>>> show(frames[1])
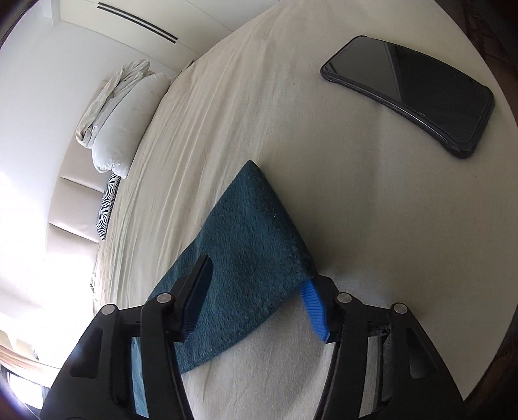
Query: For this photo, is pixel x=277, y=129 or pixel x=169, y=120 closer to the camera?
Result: pixel x=277, y=129
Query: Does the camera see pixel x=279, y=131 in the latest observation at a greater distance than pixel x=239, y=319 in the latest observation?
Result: yes
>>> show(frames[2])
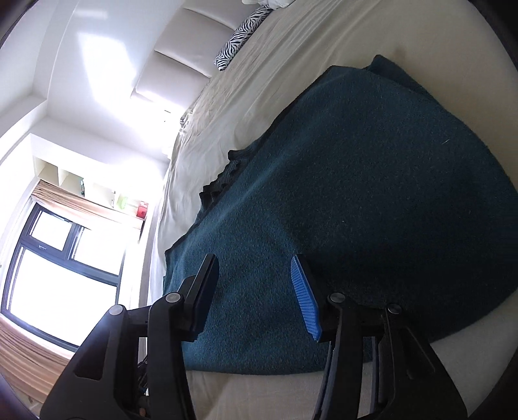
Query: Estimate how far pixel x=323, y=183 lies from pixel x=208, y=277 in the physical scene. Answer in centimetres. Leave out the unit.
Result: 9.9
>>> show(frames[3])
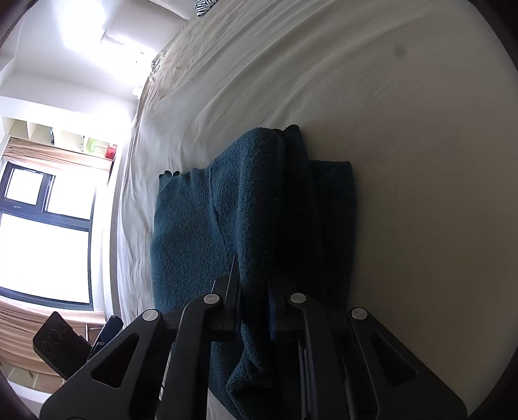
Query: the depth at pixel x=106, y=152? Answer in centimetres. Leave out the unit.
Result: 186.5
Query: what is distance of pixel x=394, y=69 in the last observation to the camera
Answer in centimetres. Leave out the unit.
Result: 10.0
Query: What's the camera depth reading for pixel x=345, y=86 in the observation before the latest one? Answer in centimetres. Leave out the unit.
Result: 13.8
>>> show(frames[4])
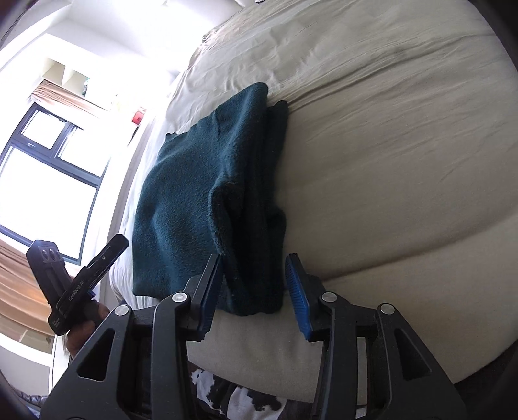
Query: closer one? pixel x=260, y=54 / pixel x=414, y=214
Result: pixel x=414, y=214
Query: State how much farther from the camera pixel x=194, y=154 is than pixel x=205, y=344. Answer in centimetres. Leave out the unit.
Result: 8.4
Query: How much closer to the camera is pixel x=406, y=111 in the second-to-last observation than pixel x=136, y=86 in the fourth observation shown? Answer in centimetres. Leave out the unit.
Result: 146.3
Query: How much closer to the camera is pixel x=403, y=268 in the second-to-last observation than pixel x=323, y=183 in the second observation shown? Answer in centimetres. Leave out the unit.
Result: 4.6
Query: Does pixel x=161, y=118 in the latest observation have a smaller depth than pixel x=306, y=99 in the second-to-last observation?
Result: no
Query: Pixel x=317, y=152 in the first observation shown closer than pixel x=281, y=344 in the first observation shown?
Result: no
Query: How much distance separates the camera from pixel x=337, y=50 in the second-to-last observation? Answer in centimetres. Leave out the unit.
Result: 13.8
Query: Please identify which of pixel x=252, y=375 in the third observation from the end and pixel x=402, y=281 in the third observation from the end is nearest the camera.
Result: pixel x=402, y=281 in the third observation from the end
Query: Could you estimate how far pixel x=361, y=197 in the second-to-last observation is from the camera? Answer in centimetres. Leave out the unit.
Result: 11.7
